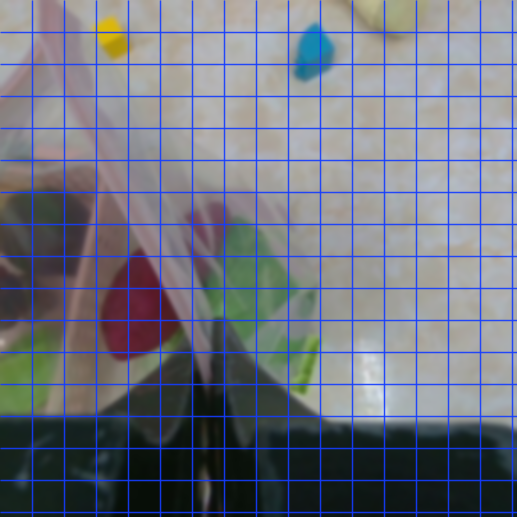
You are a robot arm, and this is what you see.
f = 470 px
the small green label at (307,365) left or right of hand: right
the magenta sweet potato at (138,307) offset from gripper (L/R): left by 4.4 centimeters
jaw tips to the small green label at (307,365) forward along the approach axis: 9.7 centimeters
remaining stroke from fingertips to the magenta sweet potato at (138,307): 6.9 centimeters
